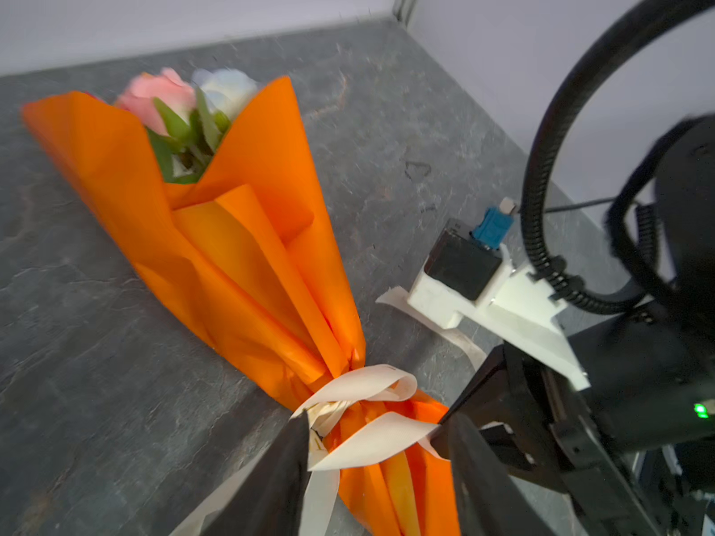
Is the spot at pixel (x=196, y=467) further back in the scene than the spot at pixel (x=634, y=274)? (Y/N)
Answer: Y
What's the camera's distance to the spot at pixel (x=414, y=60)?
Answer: 54.7 cm
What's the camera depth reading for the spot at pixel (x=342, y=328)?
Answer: 23.1 cm
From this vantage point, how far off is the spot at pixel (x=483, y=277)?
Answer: 14.3 cm
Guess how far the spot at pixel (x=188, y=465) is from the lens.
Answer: 22.9 cm
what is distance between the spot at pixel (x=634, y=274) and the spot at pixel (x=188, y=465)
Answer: 30.0 cm
